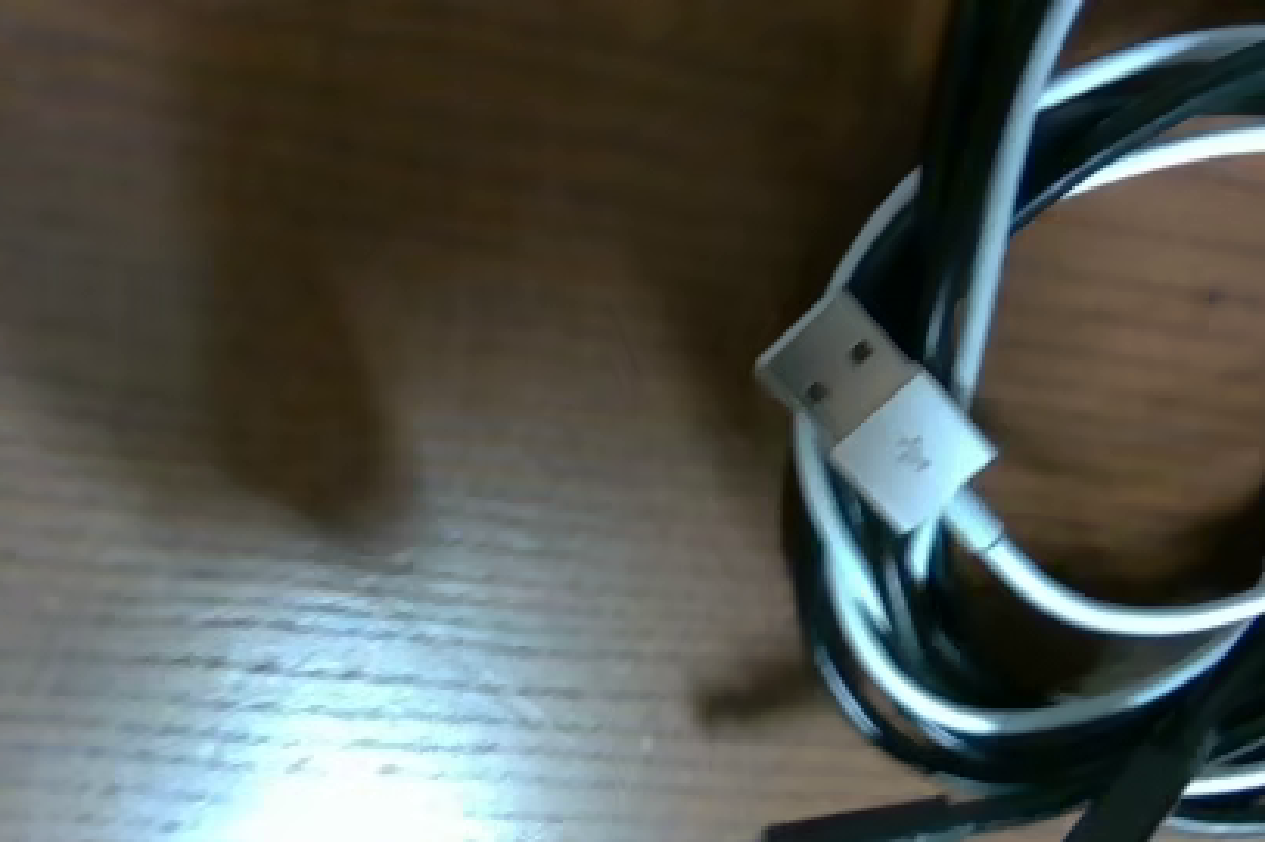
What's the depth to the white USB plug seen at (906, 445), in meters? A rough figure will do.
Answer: Maybe 0.11 m.
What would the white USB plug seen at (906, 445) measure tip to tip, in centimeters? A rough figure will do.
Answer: Best guess, 3 cm.
